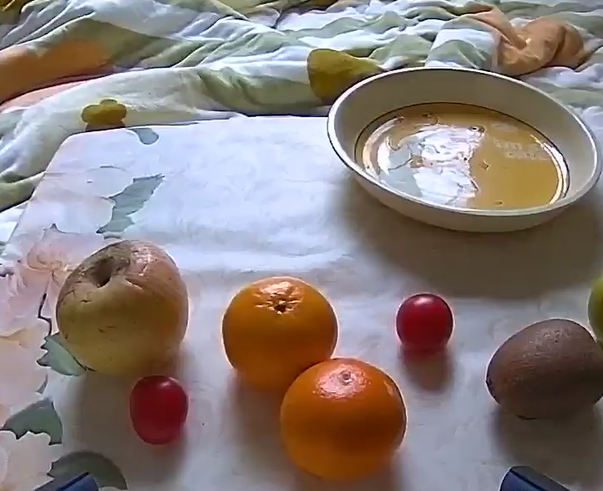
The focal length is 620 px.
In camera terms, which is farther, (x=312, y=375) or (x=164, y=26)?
(x=164, y=26)

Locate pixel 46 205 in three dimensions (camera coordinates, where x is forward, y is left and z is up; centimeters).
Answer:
(44.6, 19.3, 3.4)

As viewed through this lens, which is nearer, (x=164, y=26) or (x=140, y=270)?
(x=140, y=270)

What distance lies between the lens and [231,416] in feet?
1.01

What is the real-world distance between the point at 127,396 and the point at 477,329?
197 millimetres

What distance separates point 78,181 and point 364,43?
0.71 meters

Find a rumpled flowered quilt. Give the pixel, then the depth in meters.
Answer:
(49, 67), 0.942 meters

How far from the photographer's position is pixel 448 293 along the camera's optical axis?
0.36 metres

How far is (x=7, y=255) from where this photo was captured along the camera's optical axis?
400 mm

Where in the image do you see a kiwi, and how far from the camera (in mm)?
(548, 370), 277 mm

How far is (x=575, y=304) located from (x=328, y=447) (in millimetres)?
190

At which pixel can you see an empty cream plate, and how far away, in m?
[466,157], 0.455 m

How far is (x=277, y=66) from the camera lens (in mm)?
888

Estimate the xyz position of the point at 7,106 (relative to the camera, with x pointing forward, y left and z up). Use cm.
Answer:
(90.7, 46.6, 23.5)

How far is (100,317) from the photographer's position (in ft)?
0.95

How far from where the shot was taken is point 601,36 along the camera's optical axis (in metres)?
1.05

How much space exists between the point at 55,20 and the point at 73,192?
66.3 cm

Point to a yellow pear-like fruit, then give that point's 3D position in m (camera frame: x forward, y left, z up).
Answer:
(122, 307), at (0.292, 0.087, -0.029)

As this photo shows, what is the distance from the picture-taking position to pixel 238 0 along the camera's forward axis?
113.1 cm

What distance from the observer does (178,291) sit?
31.3 centimetres

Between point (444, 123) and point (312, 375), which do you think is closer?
point (312, 375)
